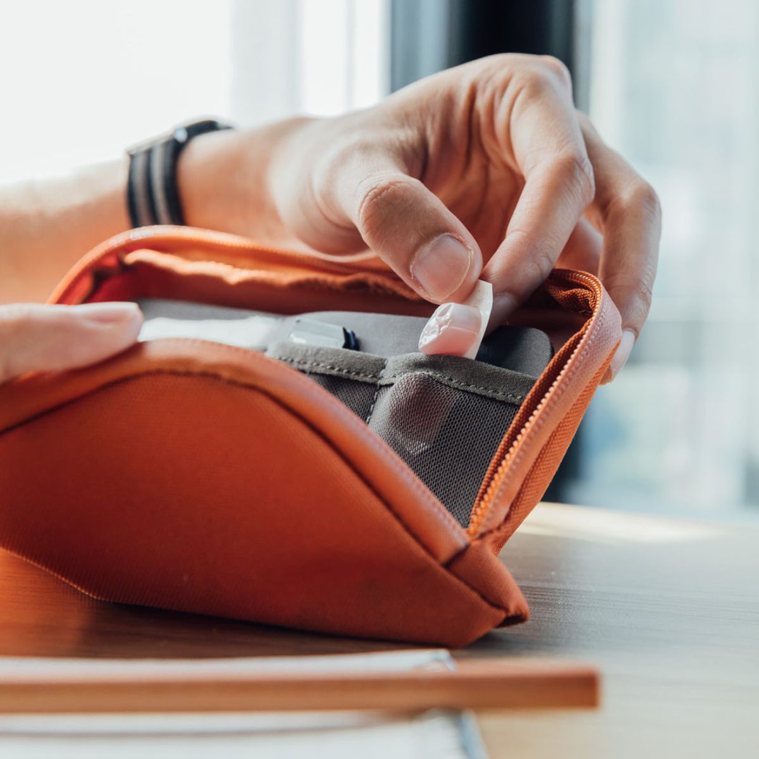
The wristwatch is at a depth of 36cm.
